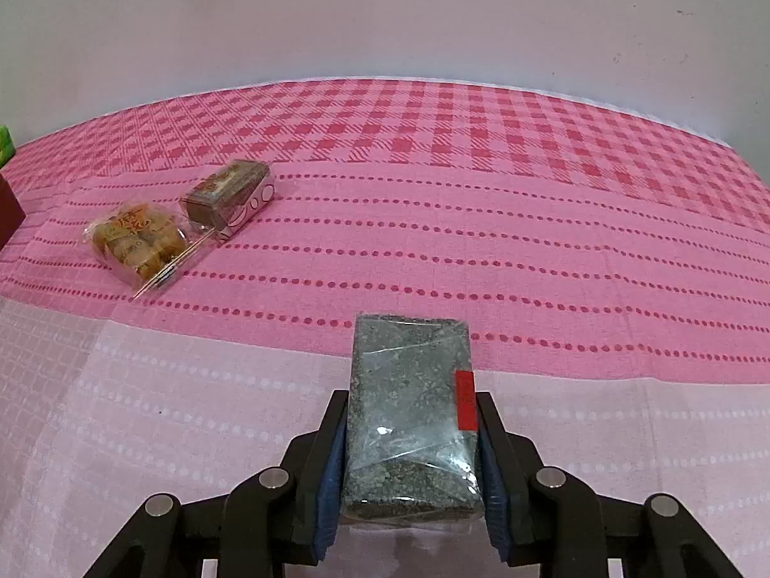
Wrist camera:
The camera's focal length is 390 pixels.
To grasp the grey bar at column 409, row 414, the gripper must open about 3.3 centimeters.
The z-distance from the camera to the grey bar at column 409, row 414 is 9.8 centimeters.
